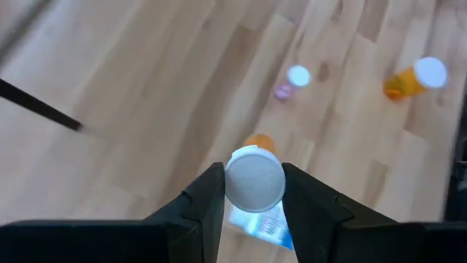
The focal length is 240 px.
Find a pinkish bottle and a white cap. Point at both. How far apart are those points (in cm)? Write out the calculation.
Pinkish bottle: pixel (299, 77), depth ~ 28.6 cm
White cap: pixel (255, 174), depth ~ 9.6 cm
Gap across the image ~ 11.0 cm
Depth gap = 28.6 - 9.6 = 19.0 cm
Total distance = sqrt(gap across the image**2 + depth gap**2) = sqrt(11.0**2 + 19.0**2) = 22.0 cm
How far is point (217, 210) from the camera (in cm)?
7.9
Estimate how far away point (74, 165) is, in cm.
27.7
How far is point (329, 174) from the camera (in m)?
0.336
